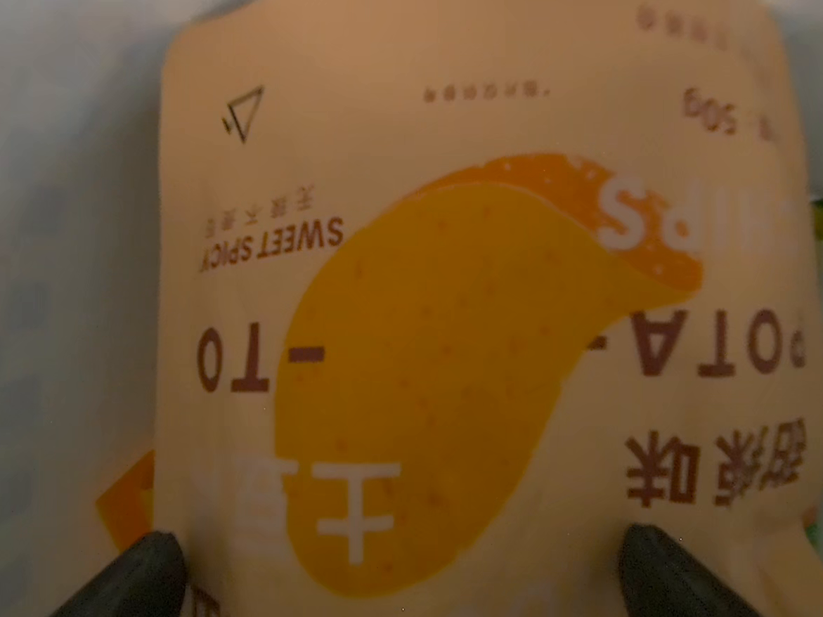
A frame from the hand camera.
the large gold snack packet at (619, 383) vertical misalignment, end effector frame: up by 3.1 cm
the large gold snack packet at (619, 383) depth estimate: 9.0 cm
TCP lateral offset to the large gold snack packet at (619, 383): right by 4.3 cm
